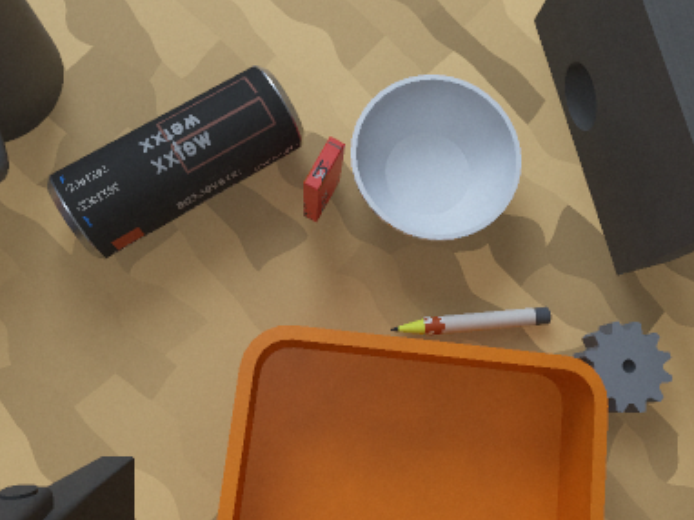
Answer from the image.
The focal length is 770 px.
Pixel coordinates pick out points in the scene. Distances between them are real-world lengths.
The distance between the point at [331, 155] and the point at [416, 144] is 9.1 cm.
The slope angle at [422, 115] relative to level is 47 deg.
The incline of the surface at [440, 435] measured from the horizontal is 0 deg.
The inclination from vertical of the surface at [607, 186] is 0 deg.
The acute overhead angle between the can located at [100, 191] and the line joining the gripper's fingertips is 34 deg.
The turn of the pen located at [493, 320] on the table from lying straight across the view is 5 deg.
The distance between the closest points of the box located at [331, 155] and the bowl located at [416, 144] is 0.5 cm.
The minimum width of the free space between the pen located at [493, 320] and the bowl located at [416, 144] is 4.6 cm.
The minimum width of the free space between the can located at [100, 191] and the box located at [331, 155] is 1.8 cm.
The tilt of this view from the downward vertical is 11 deg.
